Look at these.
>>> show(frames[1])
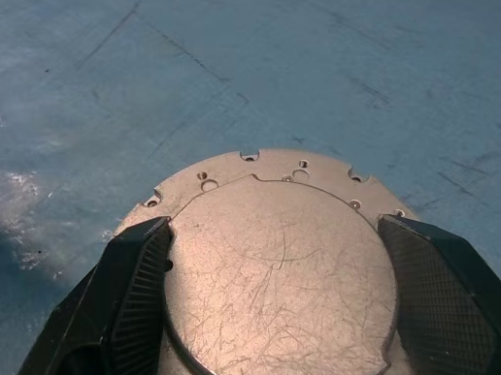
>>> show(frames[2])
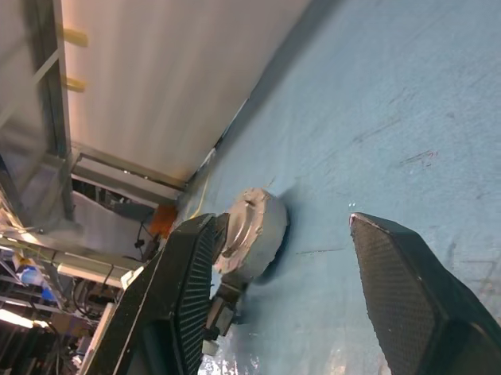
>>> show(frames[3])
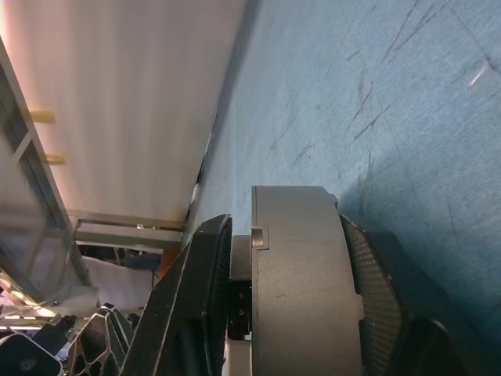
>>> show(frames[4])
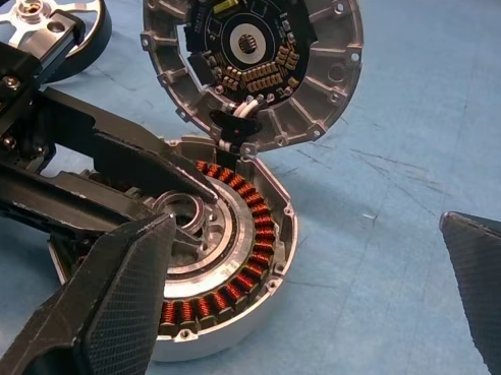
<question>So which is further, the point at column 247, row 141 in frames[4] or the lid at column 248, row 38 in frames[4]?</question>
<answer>point at column 247, row 141 in frames[4]</answer>
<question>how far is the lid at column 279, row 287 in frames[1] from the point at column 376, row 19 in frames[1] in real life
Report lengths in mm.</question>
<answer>203</answer>
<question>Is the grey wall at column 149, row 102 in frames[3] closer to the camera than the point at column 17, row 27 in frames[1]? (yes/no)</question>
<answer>No</answer>
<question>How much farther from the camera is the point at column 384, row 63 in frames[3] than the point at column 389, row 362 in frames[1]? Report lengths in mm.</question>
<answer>54</answer>
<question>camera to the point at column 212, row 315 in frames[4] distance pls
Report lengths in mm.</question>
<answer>148</answer>
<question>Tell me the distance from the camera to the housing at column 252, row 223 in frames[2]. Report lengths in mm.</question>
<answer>301</answer>
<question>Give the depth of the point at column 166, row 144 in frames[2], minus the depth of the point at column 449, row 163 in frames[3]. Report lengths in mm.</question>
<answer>794</answer>
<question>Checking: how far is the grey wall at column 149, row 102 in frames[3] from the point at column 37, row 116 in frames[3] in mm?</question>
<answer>279</answer>
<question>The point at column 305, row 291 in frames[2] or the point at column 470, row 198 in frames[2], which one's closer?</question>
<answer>point at column 470, row 198 in frames[2]</answer>
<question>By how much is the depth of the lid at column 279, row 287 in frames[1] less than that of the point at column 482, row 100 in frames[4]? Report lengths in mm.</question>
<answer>213</answer>
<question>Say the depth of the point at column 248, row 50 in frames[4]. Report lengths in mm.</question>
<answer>162</answer>
